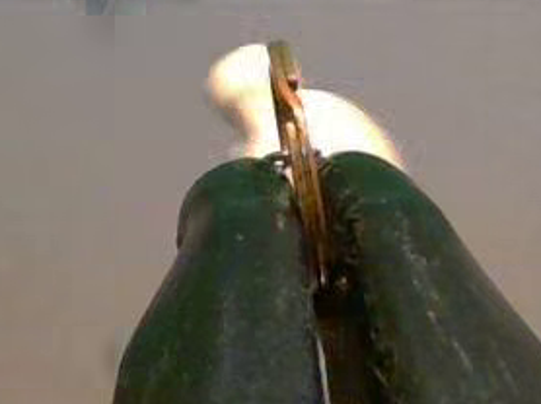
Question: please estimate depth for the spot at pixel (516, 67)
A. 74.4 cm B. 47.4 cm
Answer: B

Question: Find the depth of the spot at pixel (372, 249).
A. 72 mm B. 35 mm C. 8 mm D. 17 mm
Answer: A

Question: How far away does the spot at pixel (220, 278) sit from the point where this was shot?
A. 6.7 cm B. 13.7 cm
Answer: A

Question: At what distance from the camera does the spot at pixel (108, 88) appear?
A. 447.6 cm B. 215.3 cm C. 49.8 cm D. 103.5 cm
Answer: C

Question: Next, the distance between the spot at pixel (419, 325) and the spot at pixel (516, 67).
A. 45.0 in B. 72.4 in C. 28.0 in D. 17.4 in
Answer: D

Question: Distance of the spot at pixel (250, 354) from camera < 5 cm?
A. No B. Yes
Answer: A

